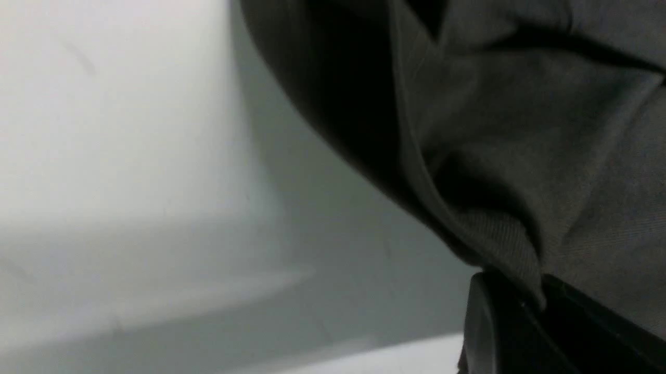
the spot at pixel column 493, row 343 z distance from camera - 89 mm
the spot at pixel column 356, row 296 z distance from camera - 209 mm
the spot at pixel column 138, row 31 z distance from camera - 163 mm
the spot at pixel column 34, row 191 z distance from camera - 163 mm
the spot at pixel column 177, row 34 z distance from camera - 167 mm
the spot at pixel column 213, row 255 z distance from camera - 186 mm
